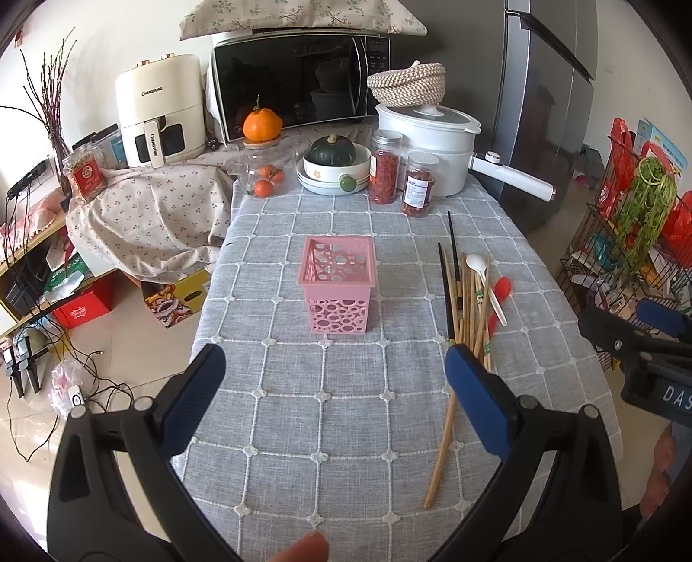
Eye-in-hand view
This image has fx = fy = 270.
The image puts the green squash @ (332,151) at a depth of 51cm.
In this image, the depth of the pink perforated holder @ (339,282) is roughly 26cm.
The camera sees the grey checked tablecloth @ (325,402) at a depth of 26cm.
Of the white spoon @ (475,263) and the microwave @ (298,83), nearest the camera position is the white spoon.
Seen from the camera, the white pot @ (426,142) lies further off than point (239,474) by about 24cm.
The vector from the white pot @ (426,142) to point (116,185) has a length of 74cm.
